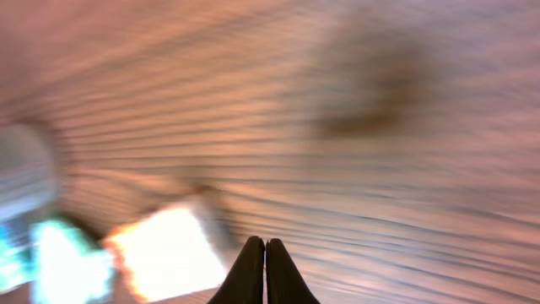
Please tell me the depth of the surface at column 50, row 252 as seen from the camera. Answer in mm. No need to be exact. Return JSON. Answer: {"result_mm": 210}
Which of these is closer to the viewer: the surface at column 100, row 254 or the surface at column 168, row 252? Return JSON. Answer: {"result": "surface at column 168, row 252"}
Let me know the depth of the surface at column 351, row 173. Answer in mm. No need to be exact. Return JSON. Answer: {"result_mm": 129}
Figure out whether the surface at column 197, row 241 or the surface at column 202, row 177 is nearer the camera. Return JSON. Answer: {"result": "surface at column 197, row 241"}
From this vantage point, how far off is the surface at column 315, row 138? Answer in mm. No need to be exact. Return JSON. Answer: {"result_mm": 130}
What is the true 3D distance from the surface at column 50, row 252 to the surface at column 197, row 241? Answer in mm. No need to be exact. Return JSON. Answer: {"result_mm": 155}
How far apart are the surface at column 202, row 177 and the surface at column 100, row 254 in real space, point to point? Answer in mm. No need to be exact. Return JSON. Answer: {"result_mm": 113}
